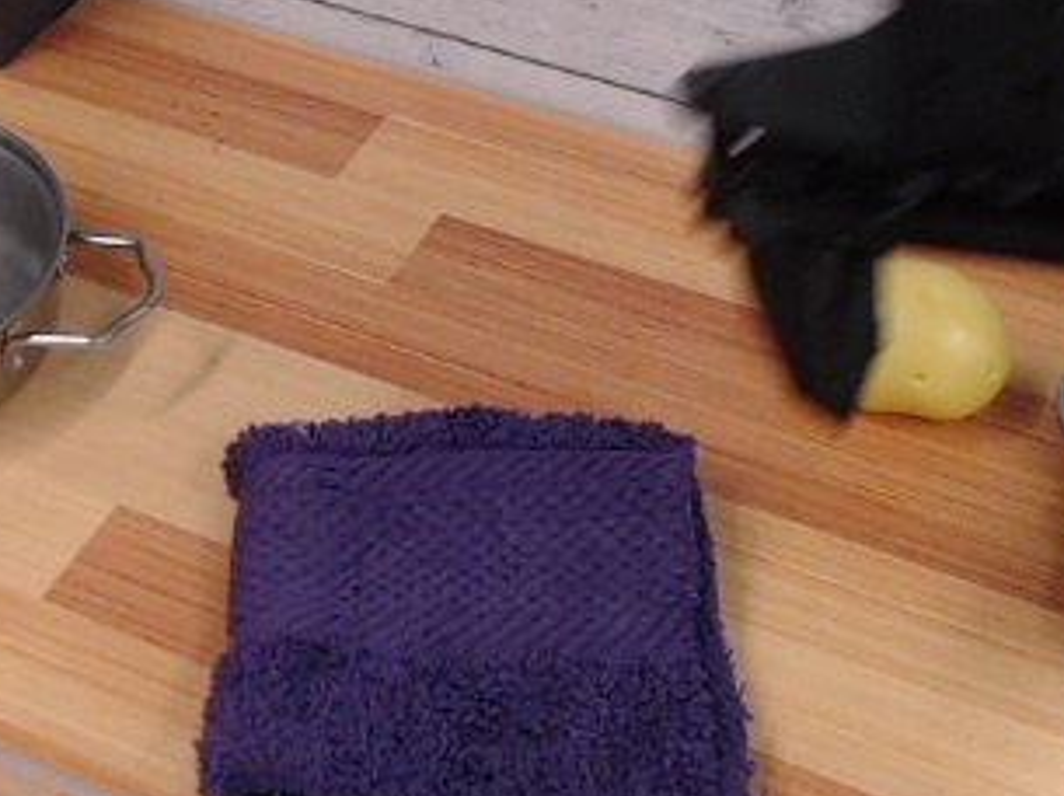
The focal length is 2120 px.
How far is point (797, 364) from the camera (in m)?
0.373
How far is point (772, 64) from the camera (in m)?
0.347
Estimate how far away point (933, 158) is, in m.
0.326
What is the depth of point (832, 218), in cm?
34.7
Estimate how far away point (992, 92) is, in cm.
31.3
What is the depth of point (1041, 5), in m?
0.298
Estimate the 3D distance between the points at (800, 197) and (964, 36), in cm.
4.7
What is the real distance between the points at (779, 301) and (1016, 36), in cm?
7.1
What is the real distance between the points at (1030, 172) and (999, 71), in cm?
1.9
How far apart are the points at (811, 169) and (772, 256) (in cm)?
1.6
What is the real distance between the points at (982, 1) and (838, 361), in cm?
8.4
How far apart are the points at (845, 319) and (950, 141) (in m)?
0.053
